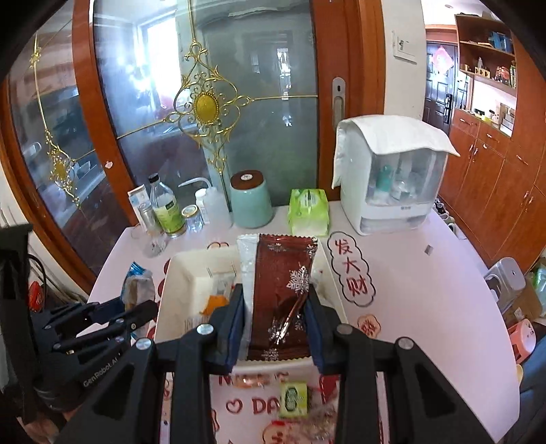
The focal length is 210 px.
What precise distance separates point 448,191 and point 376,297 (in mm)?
1951

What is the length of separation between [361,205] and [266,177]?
0.970ft

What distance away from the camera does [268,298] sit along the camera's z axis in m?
0.100

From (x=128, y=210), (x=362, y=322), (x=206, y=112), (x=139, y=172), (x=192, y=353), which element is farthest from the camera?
(x=128, y=210)

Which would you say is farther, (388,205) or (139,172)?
(139,172)

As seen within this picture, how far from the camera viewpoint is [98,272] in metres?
0.891

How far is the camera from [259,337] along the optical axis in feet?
0.323

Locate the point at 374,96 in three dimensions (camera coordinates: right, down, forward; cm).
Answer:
(26.2, -36.1, 40.7)

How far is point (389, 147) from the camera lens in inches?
12.91

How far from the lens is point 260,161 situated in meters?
0.568

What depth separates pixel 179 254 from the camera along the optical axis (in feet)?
1.324

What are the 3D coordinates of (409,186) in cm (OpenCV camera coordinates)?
(32.1, -11.5, 40.9)

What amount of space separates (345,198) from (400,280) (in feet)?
0.848

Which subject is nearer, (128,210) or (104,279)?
(104,279)

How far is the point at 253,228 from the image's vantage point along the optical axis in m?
0.567

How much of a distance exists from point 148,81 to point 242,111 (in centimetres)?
27.6

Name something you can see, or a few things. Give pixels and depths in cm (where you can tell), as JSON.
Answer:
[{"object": "green tissue pack", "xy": [309, 211], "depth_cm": 49.2}, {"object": "white bin", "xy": [177, 270], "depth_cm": 40.5}, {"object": "pink table", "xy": [427, 307], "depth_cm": 34.1}, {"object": "small green wrapped snack", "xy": [294, 398], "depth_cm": 23.8}, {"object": "glass door", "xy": [211, 102]}, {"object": "white covered appliance", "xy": [392, 177], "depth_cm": 40.3}]

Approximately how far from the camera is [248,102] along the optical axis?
0.443m
